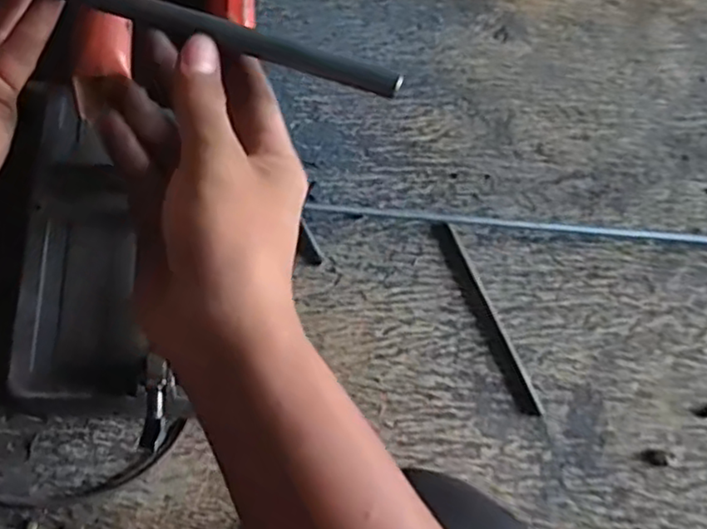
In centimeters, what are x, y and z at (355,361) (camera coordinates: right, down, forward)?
(-0.8, 11.2, 83.9)

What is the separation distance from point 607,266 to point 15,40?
2.788ft

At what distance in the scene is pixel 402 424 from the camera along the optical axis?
83.0 cm

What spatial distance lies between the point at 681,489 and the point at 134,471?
60.6cm

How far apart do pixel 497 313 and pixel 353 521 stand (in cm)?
68.7

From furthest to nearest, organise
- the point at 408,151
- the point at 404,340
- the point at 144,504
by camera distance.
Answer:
the point at 408,151
the point at 404,340
the point at 144,504

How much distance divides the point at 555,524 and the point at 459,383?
0.17 meters

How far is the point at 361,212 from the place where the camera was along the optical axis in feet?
2.99

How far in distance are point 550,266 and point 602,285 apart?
6.6cm

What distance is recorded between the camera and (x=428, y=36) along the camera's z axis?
106.2 centimetres

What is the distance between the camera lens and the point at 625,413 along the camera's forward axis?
0.90 m

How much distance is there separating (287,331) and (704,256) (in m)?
0.90

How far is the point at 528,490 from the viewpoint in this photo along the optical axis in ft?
2.76

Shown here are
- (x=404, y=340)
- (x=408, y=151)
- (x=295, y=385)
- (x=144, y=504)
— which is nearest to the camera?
(x=295, y=385)

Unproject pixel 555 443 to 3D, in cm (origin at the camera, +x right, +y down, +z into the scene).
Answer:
(21.2, 19.6, 86.7)

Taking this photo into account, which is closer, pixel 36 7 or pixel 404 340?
pixel 36 7

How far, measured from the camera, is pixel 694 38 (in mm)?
1174

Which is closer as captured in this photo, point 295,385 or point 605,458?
point 295,385

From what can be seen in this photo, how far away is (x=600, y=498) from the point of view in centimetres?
85.8

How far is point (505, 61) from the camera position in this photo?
1074 millimetres

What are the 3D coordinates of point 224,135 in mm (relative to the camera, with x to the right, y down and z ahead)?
(-50, -50, 247)

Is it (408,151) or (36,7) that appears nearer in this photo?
(36,7)

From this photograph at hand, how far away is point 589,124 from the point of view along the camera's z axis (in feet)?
3.46
